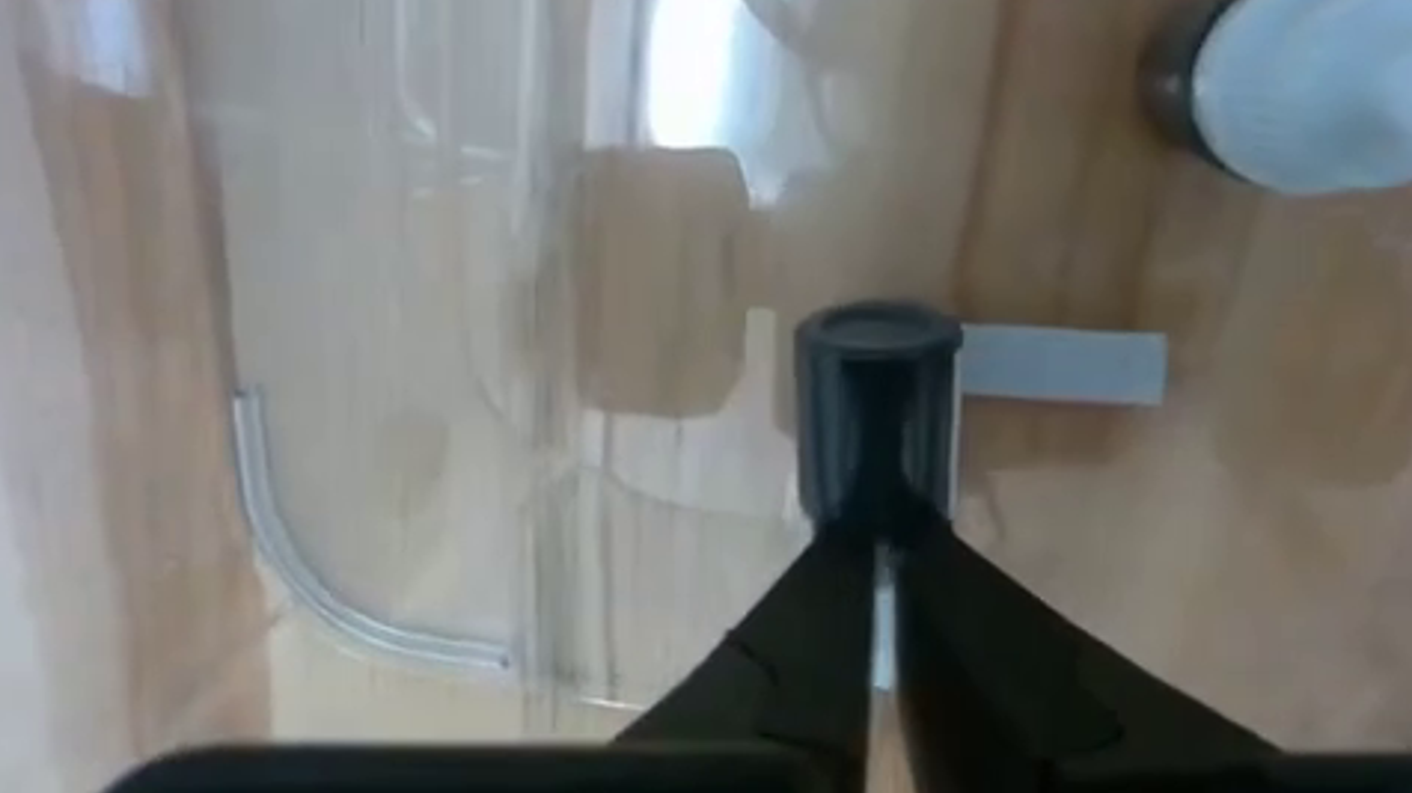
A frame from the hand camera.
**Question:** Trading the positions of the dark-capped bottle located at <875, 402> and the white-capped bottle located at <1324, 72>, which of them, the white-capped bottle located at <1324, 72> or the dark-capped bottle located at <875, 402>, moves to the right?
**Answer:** the dark-capped bottle

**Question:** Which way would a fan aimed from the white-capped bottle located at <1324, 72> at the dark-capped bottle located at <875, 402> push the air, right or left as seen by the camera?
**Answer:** left

